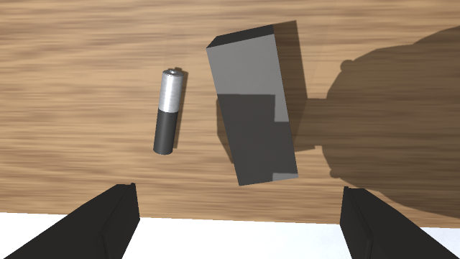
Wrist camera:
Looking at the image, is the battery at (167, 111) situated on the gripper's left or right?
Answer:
left
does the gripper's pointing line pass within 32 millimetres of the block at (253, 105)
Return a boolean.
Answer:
true
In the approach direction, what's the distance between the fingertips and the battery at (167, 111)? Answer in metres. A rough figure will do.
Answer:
roughly 0.07 metres
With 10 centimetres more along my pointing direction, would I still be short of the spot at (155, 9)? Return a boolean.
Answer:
false
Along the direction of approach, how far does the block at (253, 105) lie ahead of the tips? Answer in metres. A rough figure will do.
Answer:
roughly 0.05 metres
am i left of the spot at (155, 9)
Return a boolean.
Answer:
false
